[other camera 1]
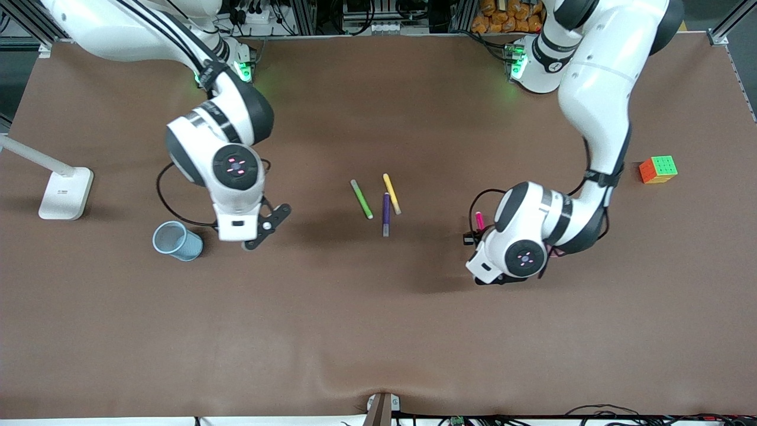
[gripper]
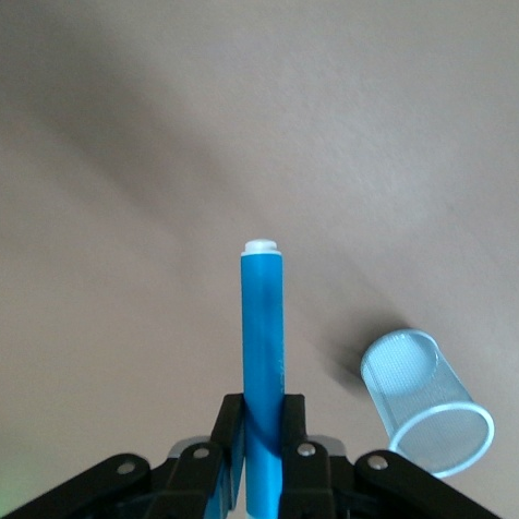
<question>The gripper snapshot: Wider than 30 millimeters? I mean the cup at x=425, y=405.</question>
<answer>Yes</answer>
